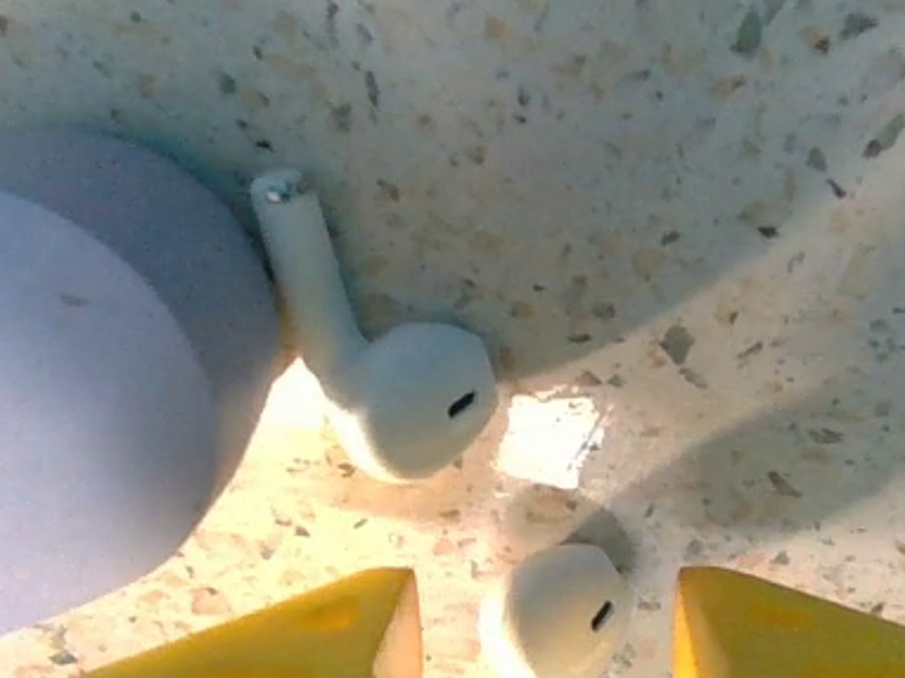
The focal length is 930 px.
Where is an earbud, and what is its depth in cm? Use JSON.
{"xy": [557, 617], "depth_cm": 9.8}
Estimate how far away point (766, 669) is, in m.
0.068
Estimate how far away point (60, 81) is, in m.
0.088
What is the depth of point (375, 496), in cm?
10.4
